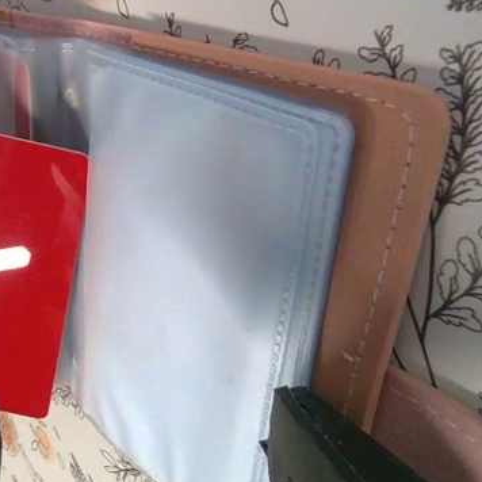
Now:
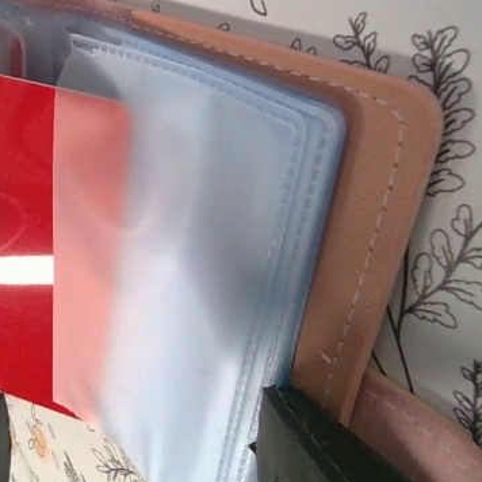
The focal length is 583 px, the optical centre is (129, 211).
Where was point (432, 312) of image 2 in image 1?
[458, 316]
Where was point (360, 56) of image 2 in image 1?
[386, 68]
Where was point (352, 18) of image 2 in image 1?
[378, 31]
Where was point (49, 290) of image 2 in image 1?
moved
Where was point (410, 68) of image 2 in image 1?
[438, 80]
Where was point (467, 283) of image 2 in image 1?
out of view
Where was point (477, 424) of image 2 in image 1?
out of view
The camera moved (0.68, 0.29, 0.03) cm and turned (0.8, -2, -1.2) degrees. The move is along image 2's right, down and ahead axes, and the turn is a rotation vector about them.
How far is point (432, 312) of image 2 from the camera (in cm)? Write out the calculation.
Same point in image 1: (458, 316)
Lens distortion: small
Without the rotation = (458, 316) rotated by (-0.8, 2, 1.2) degrees = (484, 334)
Disparity in x = 484 - 432 = 52 px
Pixels from centre = 484 - 129 = 355 px
Depth = (focal length * move right - pixels from centre * move ahead) / disparity = (583 * 0.68 - 355 * 0.03) / 52 = (396.44 - 10.65) / 52 = 385.79 / 52 = 7.4 cm
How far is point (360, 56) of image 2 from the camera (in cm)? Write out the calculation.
Same point in image 1: (386, 68)
Lens distortion: small
Without the rotation = (386, 68) rotated by (-0.8, 2, 1.2) degrees = (413, 80)
Disparity in x = 413 - 360 = 53 px
Pixels from centre = 413 - 129 = 284 px
Depth = (focal length * move right - pixels from centre * move ahead) / disparity = (583 * 0.68 - 284 * 0.03) / 53 = (396.44 - 8.52) / 53 = 387.92 / 53 = 7.3 cm
